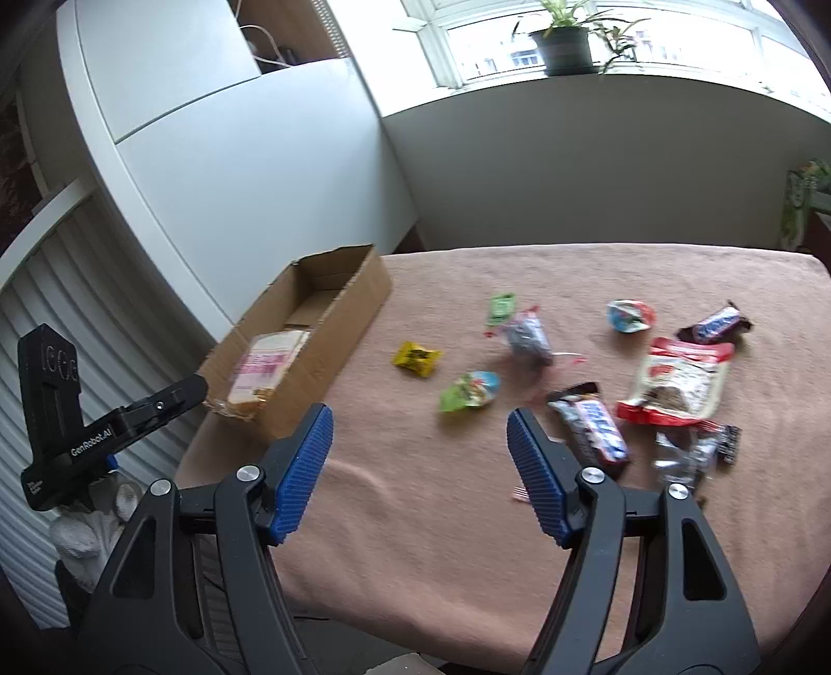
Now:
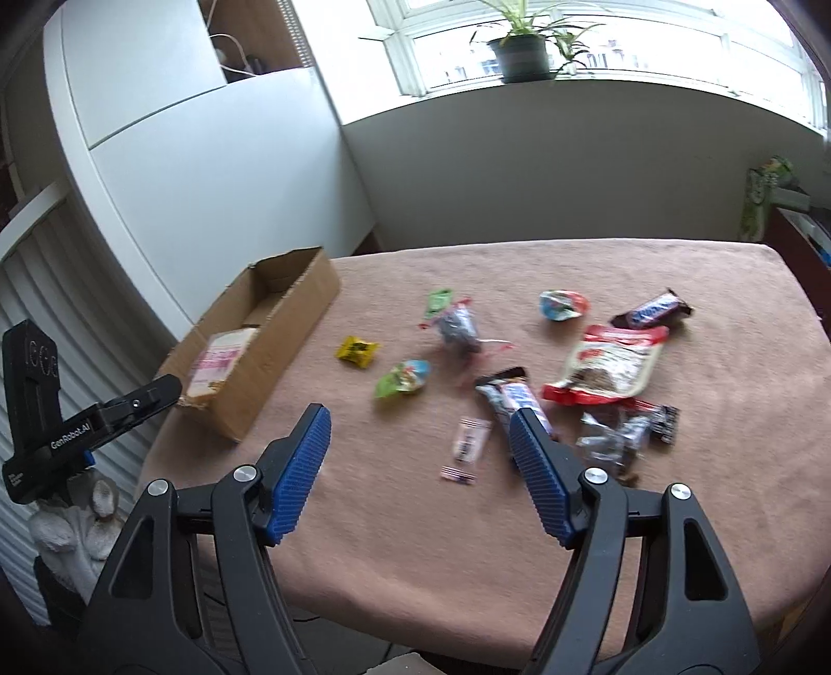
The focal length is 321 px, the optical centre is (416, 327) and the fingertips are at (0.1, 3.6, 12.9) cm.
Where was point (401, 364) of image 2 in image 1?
[467, 375]
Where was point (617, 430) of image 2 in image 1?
[689, 452]
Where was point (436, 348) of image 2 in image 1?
[502, 358]
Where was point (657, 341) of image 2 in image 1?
[723, 358]
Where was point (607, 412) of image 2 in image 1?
[677, 432]
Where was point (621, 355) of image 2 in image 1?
[690, 373]
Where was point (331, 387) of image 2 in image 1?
[388, 397]
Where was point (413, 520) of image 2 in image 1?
[482, 542]
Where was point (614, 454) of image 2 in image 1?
[686, 477]
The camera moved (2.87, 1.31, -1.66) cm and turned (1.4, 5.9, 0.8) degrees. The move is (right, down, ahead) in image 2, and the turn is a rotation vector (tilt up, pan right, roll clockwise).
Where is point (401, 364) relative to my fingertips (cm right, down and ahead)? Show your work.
Match in image 1: (467, 375)
Lens distortion: small
With the camera's turn undone = (467, 375) rotated by (-1.4, -5.9, -0.8) degrees = (434, 382)
Parallax in x = 434 - 401 = 33 px
Pixels from centre = 434 - 416 = 18 px
Depth = (focal length × move right - pixels from centre × move ahead) / parallax = (321 × 2.87 - 18 × (-1.66)) / 33 = (921.27 - (-29.88)) / 33 = 951.15 / 33 = 28.8 cm
Right of the camera = (x - centre x) × depth / focal length = (401 - 416) × 28.8 / 321 = -1.3 cm
Down from the camera = (y - centre y) × depth / focal length = (364 - 327) × 28.8 / 321 = 3.3 cm
Offset = (right, down, depth) - fingertips = (-1.3, 3.3, 28.8) - (0.1, 3.6, 12.9) = (-1.4, -0.3, 15.9) cm
Between the fingers? no
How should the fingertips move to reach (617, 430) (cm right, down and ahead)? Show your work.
Match in image 1: (689, 452)
Lens distortion: too large to triangulate
Depth by eye ≈ 15.8 cm
Right of the camera ≈ 12.1 cm
Down from the camera ≈ 6.2 cm
Offset = (right, down, depth) - fingertips = (12.1, 6.2, 15.8) - (0.1, 3.6, 12.9) = (12.0, 2.6, 2.9) cm
Between the fingers? no
